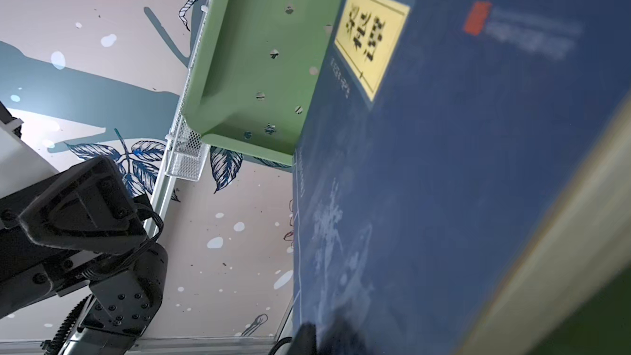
[request] how far sideways is the cartoon book at (547, 93) from the tool tip
No need to be exact.
[reply] Probably 3 centimetres right.
